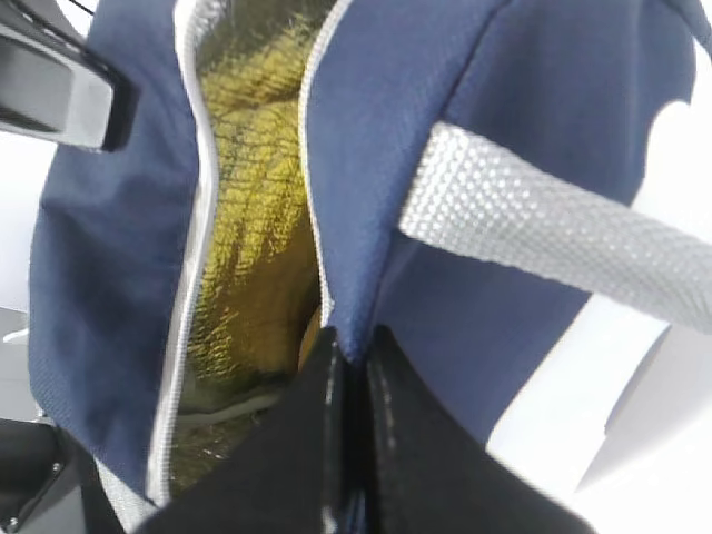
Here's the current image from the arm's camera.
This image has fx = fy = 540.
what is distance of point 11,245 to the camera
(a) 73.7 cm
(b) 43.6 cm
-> a
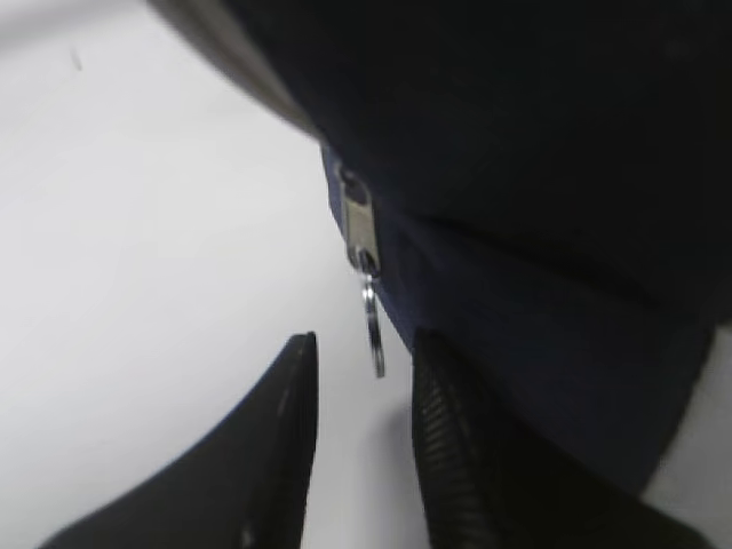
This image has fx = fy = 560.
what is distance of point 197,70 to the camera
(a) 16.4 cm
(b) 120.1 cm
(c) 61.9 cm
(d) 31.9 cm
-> d
